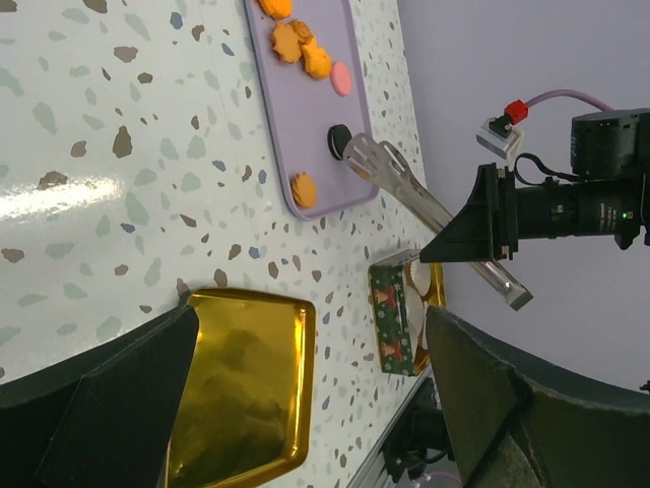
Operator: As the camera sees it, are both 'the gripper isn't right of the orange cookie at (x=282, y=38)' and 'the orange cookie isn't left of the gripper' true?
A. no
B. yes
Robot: A
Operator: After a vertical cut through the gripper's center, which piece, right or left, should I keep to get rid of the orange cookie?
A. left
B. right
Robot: B
